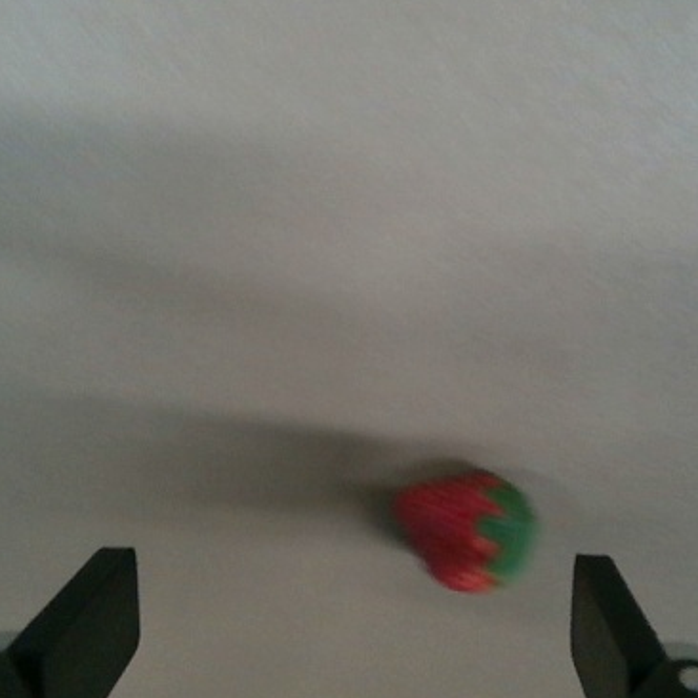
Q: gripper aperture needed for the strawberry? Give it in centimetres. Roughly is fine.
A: 3
